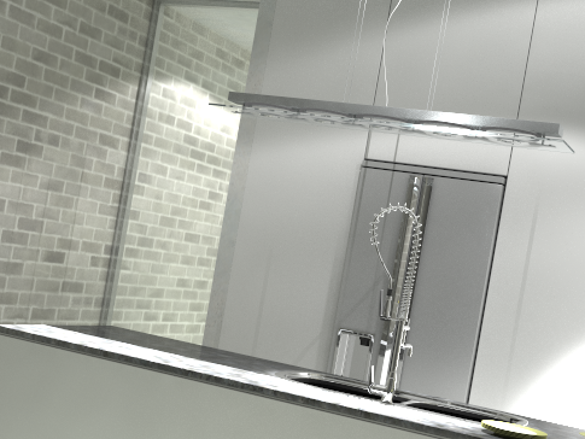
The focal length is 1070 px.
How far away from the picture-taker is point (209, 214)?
22.3ft

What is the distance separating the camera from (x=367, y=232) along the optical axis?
5.67 m

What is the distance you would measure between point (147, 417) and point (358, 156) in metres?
2.29

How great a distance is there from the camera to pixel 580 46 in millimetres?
5393

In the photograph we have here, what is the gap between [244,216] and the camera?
5.99 meters

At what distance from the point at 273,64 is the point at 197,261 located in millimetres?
1467

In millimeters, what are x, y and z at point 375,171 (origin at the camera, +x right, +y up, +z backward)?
(434, 249, -5685)

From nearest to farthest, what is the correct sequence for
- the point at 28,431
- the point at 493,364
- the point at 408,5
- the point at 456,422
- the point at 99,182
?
the point at 456,422 → the point at 28,431 → the point at 493,364 → the point at 408,5 → the point at 99,182

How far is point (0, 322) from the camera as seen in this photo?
605 centimetres

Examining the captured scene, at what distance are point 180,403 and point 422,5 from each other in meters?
2.77

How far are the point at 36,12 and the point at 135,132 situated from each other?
1292mm

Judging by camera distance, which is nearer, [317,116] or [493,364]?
[317,116]

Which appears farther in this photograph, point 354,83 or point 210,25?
point 210,25

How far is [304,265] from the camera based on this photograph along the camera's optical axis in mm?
5826

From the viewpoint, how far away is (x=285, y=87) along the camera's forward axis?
597 cm

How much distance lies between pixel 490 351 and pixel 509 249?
521mm

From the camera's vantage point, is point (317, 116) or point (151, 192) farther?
point (151, 192)

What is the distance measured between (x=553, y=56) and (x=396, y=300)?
1.44m

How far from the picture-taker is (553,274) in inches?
210

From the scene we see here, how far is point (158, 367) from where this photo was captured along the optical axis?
3.97m

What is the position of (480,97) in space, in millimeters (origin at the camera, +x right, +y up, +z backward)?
(952, 620, -5553)

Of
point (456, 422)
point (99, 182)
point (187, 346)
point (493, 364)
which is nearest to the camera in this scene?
point (456, 422)

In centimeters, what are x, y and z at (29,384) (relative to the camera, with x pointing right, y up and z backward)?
(-105, -65, -417)
